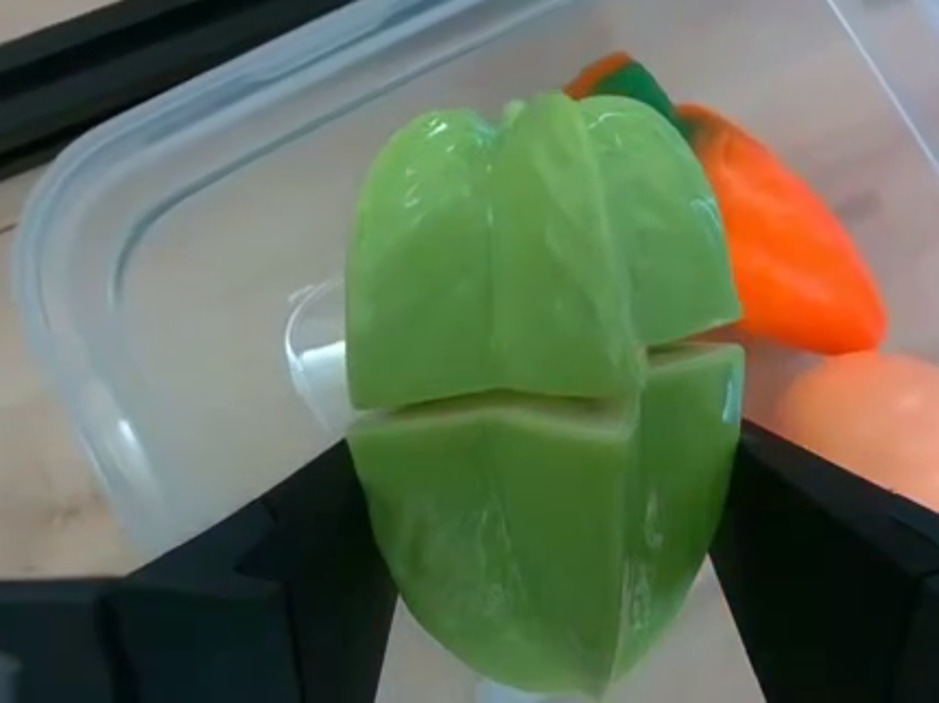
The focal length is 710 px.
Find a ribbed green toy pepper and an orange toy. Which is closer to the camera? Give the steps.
Ribbed green toy pepper: pixel (531, 385), depth ≈ 7.6 cm
Orange toy: pixel (771, 245), depth ≈ 14.9 cm
Comparison: 7.6 < 14.9
Closer: ribbed green toy pepper
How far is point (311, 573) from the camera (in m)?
0.064
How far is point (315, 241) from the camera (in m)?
0.177
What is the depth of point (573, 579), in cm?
8.2
